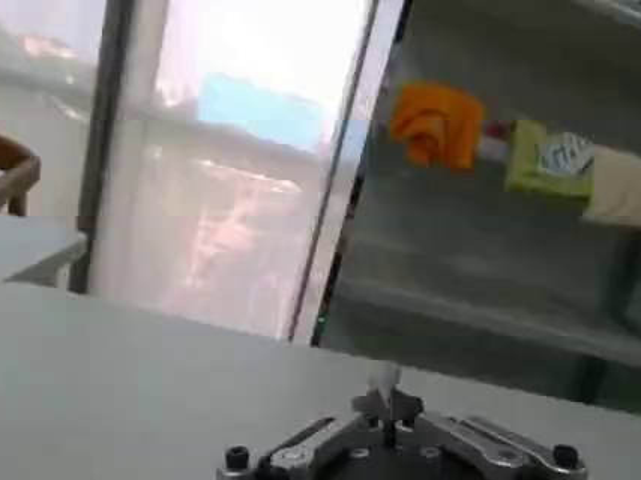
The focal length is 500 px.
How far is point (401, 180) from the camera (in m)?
1.39
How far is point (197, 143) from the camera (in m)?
1.52
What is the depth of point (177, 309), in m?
1.65
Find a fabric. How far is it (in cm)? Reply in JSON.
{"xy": [436, 125], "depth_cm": 97.4}
